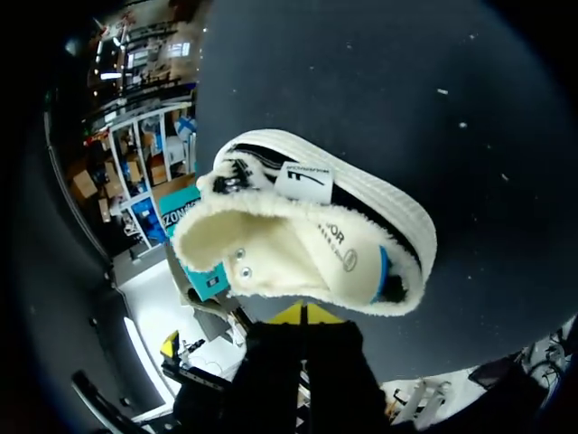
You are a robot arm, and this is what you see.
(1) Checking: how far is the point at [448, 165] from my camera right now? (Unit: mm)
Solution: It's 85mm away.
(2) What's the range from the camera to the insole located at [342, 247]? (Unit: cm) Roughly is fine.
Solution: About 13cm from the camera.
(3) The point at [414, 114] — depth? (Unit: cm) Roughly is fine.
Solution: Estimated at 9cm.
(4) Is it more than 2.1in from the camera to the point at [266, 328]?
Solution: Yep.
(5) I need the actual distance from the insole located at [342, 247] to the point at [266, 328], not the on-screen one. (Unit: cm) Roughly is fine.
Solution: Close to 8cm.
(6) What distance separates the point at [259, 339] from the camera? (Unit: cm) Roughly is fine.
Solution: 7cm from the camera.
